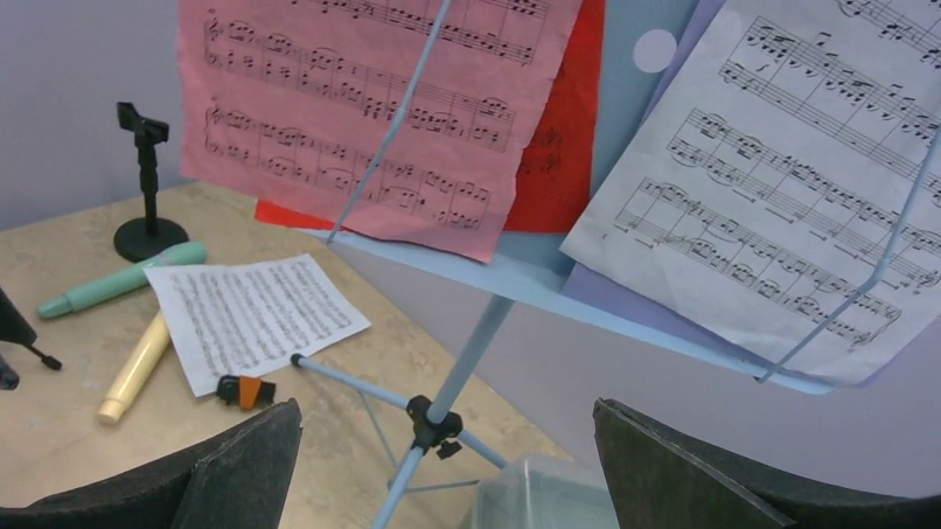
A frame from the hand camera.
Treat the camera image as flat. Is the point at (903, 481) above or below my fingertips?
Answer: Below.
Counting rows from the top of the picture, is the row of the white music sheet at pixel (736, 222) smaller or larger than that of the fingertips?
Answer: Smaller.
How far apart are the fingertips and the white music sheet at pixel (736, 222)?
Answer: 217 millimeters.
